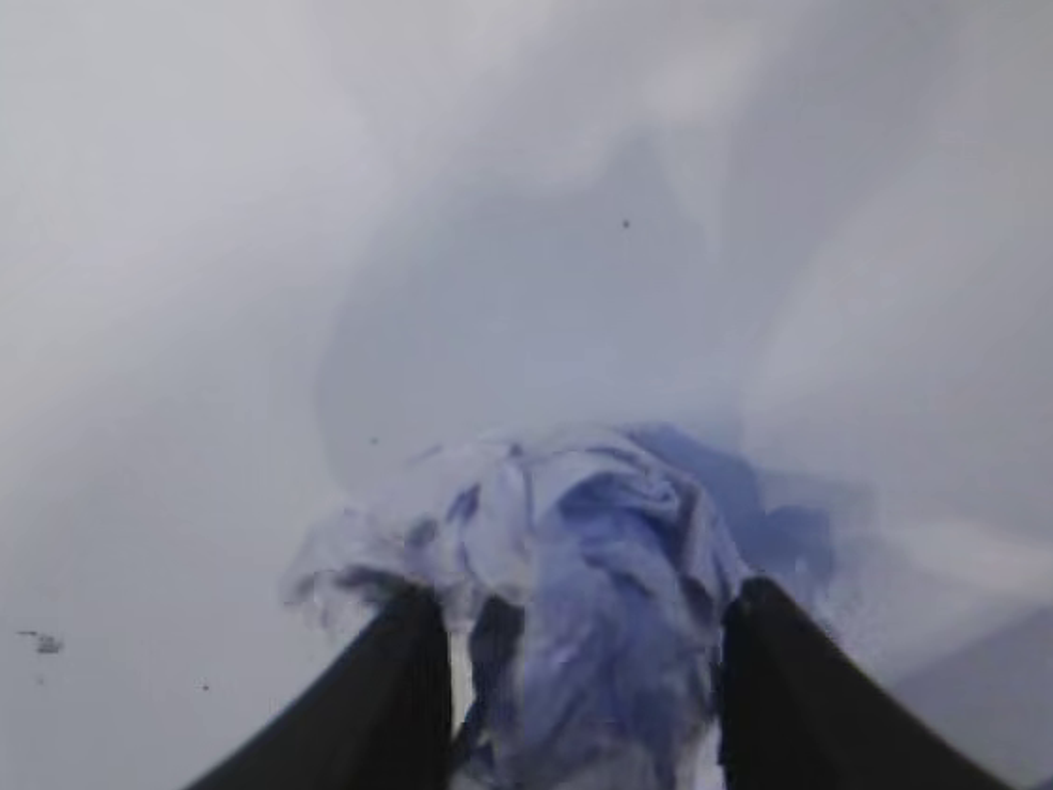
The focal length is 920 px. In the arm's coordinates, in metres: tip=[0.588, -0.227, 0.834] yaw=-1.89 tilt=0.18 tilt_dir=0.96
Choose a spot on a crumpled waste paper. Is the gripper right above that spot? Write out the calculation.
Crumpled waste paper: pixel (604, 546)
Where the gripper would land: (581, 610)
Gap right in the image ≈ 0.005 m
Gap up in the image ≈ 0.016 m
Image right, in the arm's axes = (cos(yaw), sin(yaw)) = (cos(-1.89), sin(-1.89)) = (-0.314, -0.949)
Image up, in the arm's axes = (-sin(yaw), cos(yaw)) = (0.949, -0.314)
Move = gap right × image right + gap up × image up = 0.005 × (-0.314, -0.949) + 0.016 × (0.949, -0.314) = (0.014, -0.010) m
Goal = tip + move = (0.588, -0.227) + (0.014, -0.010) = (0.602, -0.237) m
Distance to move = √(0.014² + (-0.010)²) = 0.017 m
Lined up (within 0.02 m)? 0.017 < 0.02, so yes
